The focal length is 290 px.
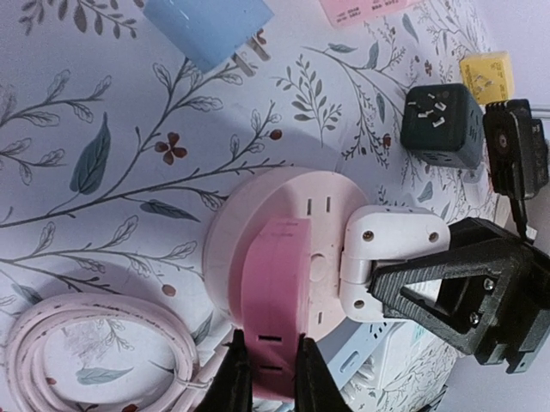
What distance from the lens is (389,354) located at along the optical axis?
0.22 metres

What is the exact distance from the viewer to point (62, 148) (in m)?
0.10

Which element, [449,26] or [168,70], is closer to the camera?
[168,70]

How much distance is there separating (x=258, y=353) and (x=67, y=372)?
112 mm

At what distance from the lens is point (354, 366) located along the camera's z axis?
0.19 meters

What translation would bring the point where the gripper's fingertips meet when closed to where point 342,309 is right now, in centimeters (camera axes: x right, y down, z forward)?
(4.1, 1.2, 6.9)

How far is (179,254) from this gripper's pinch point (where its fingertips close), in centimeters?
6.8

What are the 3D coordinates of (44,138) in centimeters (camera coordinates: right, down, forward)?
(-9.4, -2.6, 9.4)

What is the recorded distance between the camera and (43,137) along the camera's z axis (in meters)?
0.09

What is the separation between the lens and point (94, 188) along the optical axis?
0.359 ft

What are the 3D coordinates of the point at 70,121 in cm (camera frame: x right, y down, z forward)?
(-8.4, -3.3, 9.9)

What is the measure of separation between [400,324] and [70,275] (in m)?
0.24

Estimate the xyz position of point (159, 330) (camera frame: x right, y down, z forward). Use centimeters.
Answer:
(-5.6, 6.3, 12.8)

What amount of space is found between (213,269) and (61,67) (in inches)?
4.52

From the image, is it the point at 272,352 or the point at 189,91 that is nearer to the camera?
the point at 272,352

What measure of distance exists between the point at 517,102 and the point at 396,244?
0.10 metres

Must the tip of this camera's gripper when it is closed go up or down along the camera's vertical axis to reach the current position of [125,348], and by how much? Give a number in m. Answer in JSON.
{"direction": "down", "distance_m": 0.024}

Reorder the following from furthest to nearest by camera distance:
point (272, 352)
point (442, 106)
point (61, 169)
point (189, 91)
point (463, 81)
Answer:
point (463, 81) > point (442, 106) > point (189, 91) > point (61, 169) > point (272, 352)

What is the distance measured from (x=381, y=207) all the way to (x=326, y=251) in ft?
0.12

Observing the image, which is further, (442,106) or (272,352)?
(442,106)

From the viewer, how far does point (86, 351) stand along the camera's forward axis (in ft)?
0.37

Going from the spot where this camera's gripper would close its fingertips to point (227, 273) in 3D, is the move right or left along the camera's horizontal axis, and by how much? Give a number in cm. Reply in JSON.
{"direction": "left", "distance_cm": 2.0}

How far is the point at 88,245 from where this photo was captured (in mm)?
111

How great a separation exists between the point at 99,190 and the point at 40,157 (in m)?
0.03

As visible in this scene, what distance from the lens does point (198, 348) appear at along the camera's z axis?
0.490 feet

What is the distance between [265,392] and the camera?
0.268ft

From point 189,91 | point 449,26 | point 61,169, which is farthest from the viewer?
point 449,26
